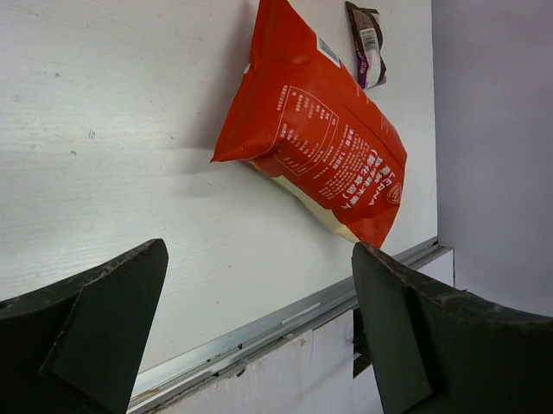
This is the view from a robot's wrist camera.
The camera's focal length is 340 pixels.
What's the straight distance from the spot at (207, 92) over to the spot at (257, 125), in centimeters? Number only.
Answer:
7.9
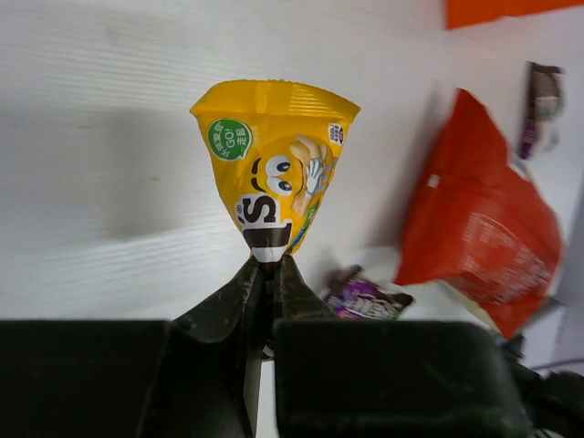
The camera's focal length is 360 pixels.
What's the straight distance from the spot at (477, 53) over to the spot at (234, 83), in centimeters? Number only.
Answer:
35.8
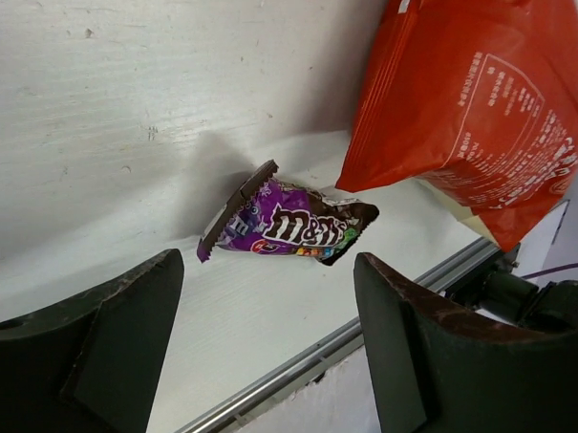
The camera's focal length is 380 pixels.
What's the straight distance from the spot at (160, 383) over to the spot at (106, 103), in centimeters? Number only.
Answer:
16.7
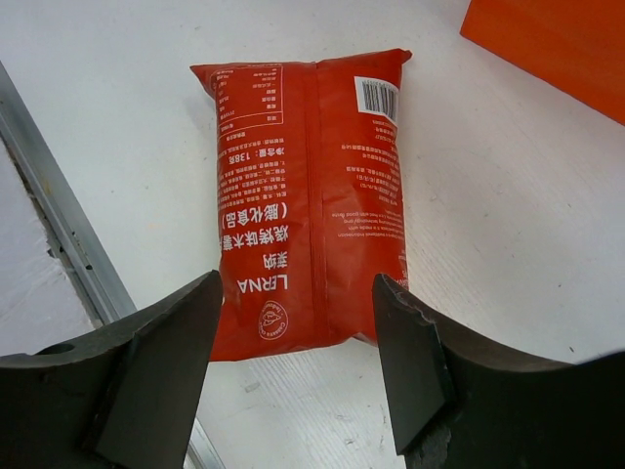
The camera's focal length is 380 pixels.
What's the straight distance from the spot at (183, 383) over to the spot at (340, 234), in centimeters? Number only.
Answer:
16.3
